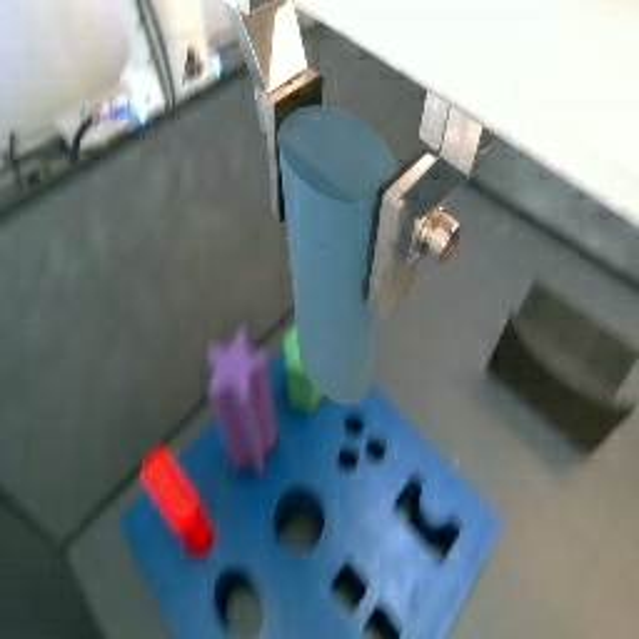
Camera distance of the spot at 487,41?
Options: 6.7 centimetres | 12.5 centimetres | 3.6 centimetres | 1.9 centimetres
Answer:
6.7 centimetres
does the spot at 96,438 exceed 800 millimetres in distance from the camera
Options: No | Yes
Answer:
No
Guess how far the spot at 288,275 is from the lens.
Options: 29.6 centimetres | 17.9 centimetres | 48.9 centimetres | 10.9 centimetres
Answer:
48.9 centimetres
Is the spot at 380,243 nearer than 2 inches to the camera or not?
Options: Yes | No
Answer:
No
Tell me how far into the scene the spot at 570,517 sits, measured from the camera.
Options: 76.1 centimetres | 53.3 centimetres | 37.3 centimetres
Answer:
37.3 centimetres
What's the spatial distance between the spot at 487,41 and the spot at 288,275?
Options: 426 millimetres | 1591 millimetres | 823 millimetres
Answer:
426 millimetres
